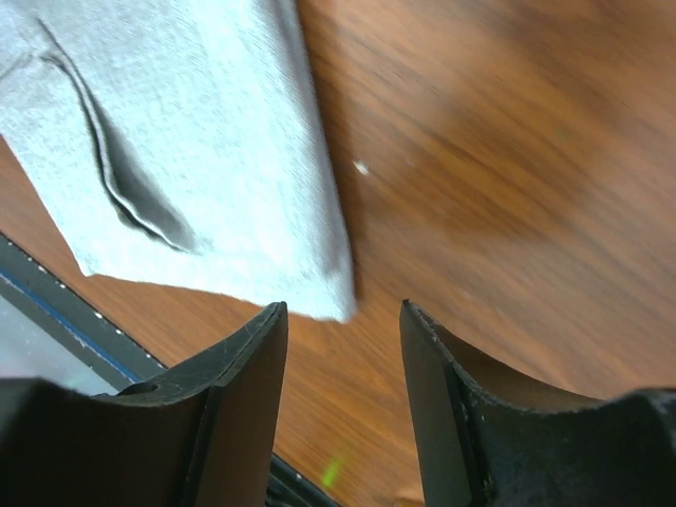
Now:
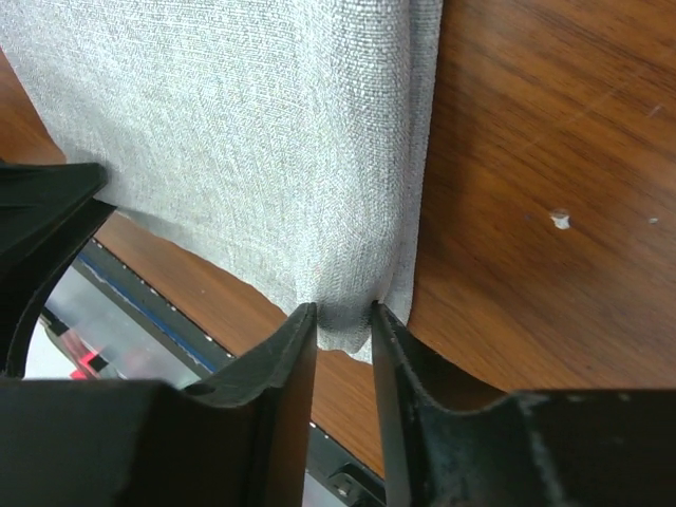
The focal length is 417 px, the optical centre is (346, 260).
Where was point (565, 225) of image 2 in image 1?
[365, 172]
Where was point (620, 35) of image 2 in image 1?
[372, 41]
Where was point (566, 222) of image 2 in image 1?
[362, 166]
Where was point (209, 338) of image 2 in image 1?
[99, 315]
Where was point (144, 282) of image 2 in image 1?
[31, 259]
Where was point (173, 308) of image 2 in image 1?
[62, 286]
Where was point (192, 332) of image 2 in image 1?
[81, 311]
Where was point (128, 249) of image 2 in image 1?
[16, 223]
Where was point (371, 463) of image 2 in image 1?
hidden
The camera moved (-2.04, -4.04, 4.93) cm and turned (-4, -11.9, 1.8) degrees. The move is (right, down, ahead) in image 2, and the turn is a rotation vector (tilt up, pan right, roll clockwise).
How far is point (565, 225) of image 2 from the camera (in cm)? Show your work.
In image 1: (365, 172)
Lens distortion: small
With the camera's turn undone = (365, 172) rotated by (4, 11.9, -1.8) degrees = (452, 136)
Parallax in x = 452 - 565 = -113 px
Pixels from centre = 452 - 346 = 106 px
Depth = (focal length * move right - pixels from centre * move ahead) / parallax = (417 * (-2.04) - 106 * 4.93) / (-113) = (-850.68 - 522.58) / (-113) = -1373.26 / (-113) = 12.2 cm
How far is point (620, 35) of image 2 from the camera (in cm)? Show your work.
In image 1: (372, 41)
Lens distortion: small
With the camera's turn undone = (372, 41) rotated by (4, 11.9, -1.8) degrees = (456, -8)
Parallax in x = 456 - 620 = -164 px
Pixels from centre = 456 - 346 = 110 px
Depth = (focal length * move right - pixels from centre * move ahead) / parallax = (417 * (-2.04) - 110 * 4.93) / (-164) = (-850.68 - 542.3) / (-164) = -1392.98 / (-164) = 8.5 cm
